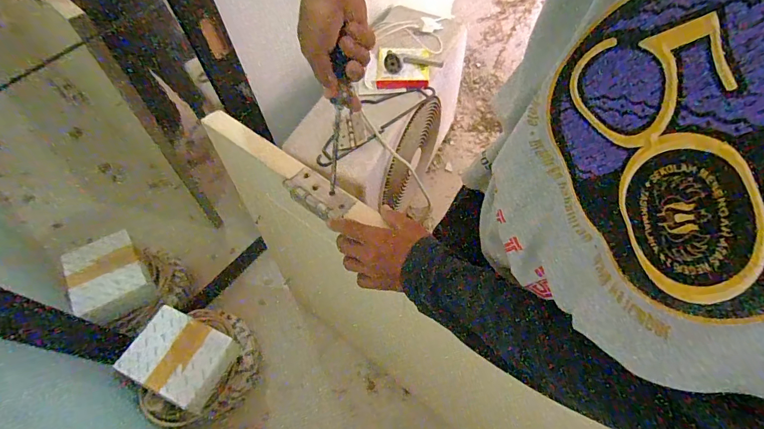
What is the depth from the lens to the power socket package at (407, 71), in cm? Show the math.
Edge pixels: (376, 68), (429, 68)
Actual size across the view ≈ 14.4 cm
Size in pixels = 429 - 376 = 53 px
Focal length ≈ 390 px
Distance from the camera = focal length * actual size / size in pixels = 390 * 14.4 / 53 = 106.0 cm
